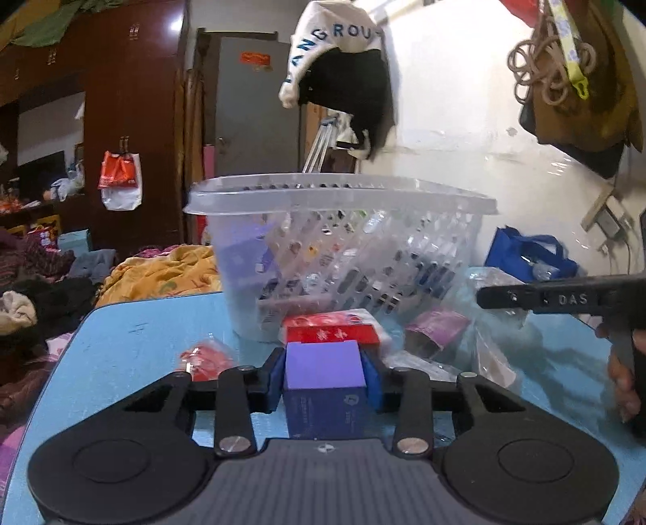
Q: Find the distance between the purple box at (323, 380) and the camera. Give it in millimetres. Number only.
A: 120
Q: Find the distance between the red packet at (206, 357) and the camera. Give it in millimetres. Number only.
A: 175
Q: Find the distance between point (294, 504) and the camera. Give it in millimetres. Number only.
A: 45
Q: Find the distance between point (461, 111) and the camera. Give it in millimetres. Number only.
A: 820
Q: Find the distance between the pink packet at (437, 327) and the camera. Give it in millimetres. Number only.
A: 205
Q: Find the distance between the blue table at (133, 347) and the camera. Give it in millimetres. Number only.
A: 231
